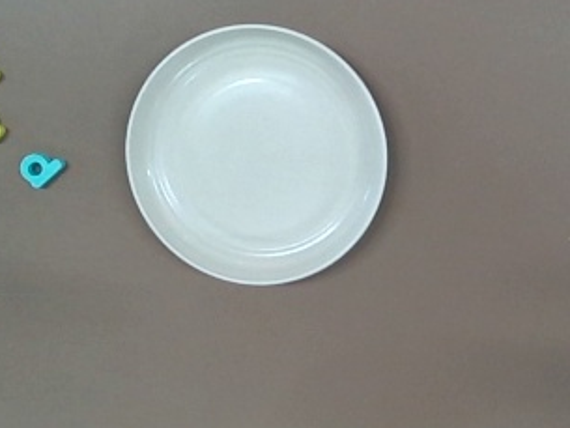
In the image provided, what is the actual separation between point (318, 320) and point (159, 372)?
0.478 ft

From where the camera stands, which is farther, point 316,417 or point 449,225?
point 316,417

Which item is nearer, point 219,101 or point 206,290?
point 219,101

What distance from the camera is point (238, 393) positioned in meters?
0.627

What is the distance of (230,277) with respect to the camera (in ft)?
1.924

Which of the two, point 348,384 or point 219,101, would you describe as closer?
point 219,101

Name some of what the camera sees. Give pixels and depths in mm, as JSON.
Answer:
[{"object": "beige plate", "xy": [256, 154], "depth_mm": 576}]

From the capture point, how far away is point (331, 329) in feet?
1.977

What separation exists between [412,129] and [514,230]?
116 mm

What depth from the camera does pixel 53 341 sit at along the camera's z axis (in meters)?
0.640

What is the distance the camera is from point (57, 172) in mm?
602

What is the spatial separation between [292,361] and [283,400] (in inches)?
1.47

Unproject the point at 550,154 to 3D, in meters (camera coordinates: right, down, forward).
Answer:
(0.208, -0.047, 0.547)

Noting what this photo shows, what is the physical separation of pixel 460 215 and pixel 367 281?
0.305 feet

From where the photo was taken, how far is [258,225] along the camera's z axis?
0.587 metres

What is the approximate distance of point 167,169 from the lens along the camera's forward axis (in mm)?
583

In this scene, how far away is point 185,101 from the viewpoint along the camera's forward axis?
572mm

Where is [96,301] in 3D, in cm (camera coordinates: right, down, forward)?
(-15.6, 7.4, 62.7)
